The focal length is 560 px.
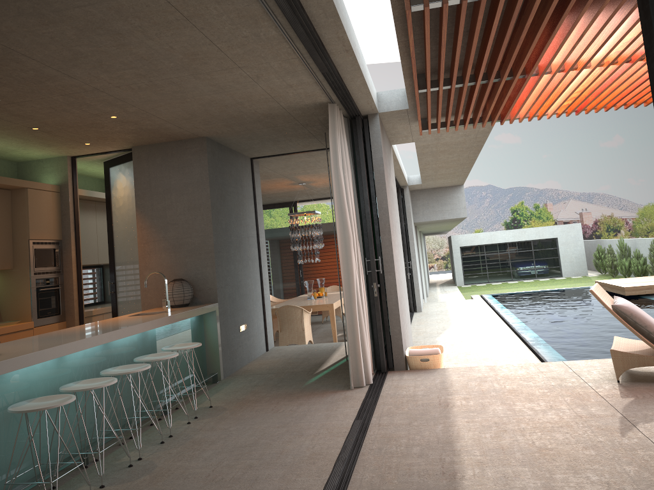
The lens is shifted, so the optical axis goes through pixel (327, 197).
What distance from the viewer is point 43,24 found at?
3.54 metres

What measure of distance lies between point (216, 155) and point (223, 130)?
0.62 m

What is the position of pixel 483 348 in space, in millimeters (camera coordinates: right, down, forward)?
(2445, 2347, 8800)

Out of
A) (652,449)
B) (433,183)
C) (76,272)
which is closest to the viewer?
(652,449)

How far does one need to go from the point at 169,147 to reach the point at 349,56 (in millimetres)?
3310

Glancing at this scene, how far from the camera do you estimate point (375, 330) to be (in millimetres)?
6403

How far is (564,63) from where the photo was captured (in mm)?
4745

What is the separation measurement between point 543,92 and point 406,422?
12.1 ft

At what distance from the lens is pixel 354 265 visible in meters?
5.89

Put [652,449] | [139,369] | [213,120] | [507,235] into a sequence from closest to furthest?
[652,449], [139,369], [213,120], [507,235]

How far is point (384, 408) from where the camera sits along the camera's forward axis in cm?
490

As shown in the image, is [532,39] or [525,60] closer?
[532,39]

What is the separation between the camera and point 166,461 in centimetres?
401

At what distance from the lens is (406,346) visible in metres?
6.96

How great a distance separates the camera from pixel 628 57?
4.74 metres

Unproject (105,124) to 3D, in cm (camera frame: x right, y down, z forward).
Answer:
(-236, -78, 600)

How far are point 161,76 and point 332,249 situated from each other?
15.1 meters

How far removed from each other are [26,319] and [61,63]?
373 centimetres

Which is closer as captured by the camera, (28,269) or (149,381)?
(149,381)

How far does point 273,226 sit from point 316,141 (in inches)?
330

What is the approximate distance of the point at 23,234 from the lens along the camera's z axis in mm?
6689

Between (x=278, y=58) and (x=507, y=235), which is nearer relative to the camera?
(x=278, y=58)

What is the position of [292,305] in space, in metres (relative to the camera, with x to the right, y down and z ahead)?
(-0.58, 1.84, 9.57)
